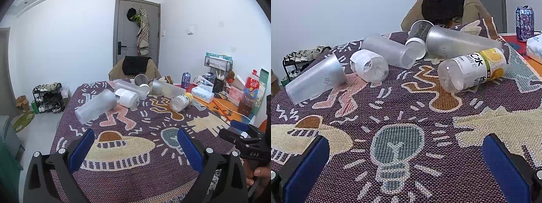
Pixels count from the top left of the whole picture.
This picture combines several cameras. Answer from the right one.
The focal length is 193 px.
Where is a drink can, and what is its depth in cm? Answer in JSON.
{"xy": [525, 23], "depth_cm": 51.1}
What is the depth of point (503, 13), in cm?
174.4
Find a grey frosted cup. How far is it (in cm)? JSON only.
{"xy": [458, 42], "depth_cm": 46.4}
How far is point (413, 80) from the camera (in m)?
0.442
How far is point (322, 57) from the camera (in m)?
0.676
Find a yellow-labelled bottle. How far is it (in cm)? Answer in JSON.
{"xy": [473, 68], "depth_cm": 33.5}
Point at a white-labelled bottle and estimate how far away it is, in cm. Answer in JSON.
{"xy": [370, 65], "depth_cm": 43.7}
